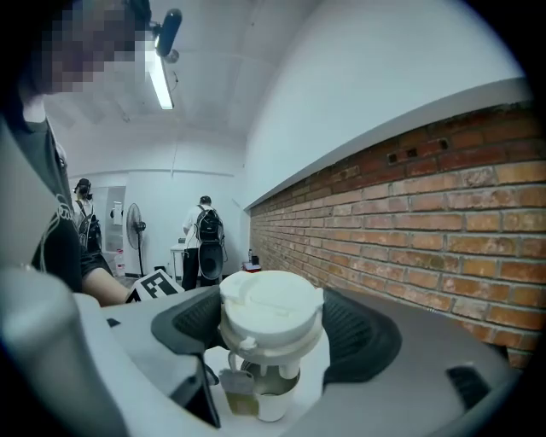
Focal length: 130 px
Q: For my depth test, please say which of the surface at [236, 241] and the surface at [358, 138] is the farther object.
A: The surface at [236, 241] sits farther back.
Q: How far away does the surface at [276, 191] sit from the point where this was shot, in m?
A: 1.14 metres, roughly.
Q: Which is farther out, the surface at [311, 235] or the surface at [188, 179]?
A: The surface at [188, 179], it's more distant.
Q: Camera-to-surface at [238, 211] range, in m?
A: Roughly 2.47 metres.
